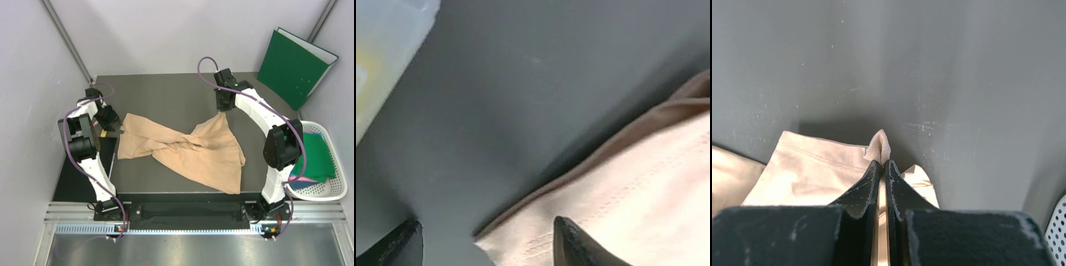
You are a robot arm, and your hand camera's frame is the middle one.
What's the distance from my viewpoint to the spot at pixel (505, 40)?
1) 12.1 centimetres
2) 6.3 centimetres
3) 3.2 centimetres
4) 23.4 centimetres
1) 12.1 centimetres
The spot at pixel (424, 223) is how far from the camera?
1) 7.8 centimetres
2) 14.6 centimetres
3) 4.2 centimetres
2) 14.6 centimetres
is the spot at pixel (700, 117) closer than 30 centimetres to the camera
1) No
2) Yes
2) Yes
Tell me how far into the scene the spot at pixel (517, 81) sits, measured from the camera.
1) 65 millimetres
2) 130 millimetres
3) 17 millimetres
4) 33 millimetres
2) 130 millimetres
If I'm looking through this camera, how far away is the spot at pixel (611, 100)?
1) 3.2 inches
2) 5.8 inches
2) 5.8 inches
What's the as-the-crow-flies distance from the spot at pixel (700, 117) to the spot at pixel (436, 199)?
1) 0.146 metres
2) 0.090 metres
2) 0.090 metres
